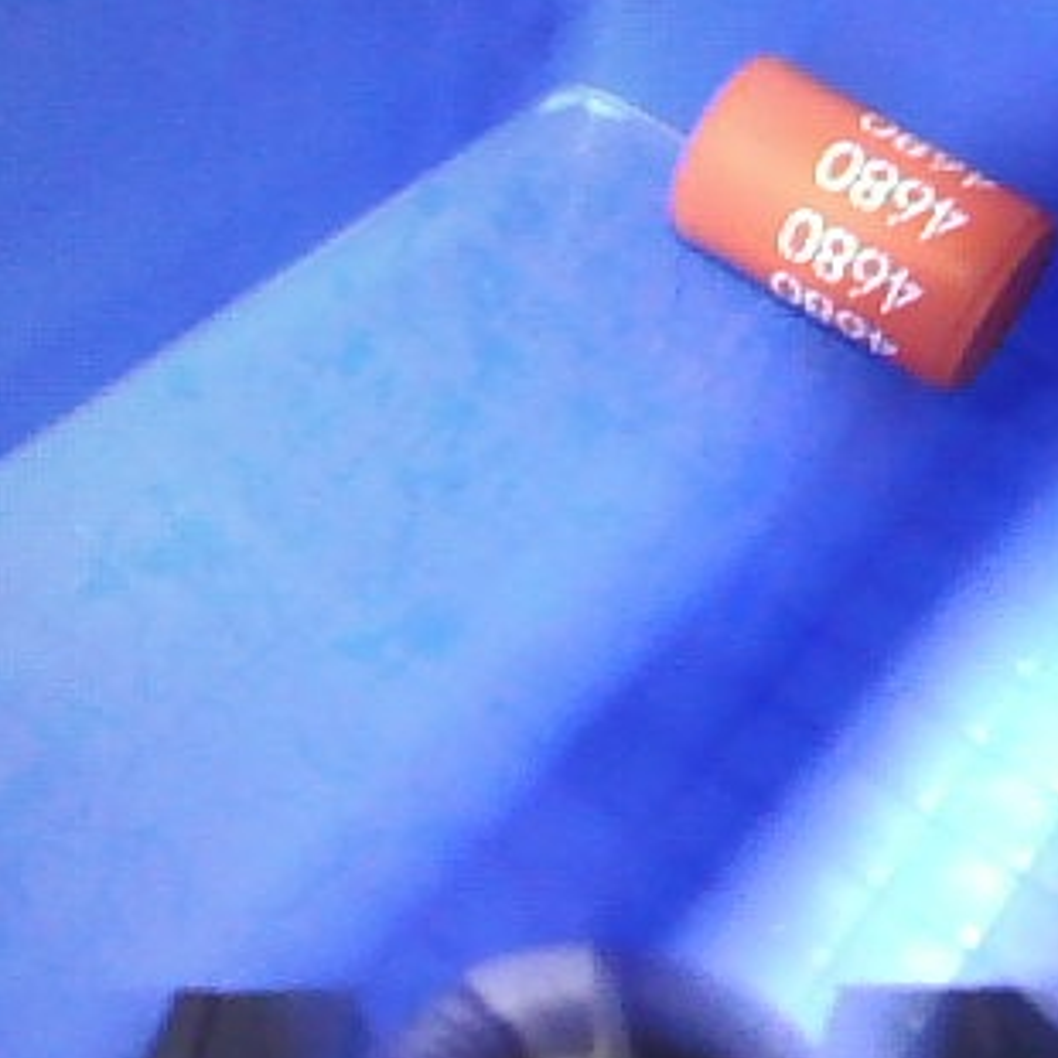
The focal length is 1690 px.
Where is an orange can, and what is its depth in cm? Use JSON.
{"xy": [878, 233], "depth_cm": 38.7}
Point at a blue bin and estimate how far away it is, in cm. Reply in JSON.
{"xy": [158, 482], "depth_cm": 34.0}
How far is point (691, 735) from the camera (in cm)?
32.9
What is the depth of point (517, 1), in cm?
39.8
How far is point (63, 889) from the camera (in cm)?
29.0
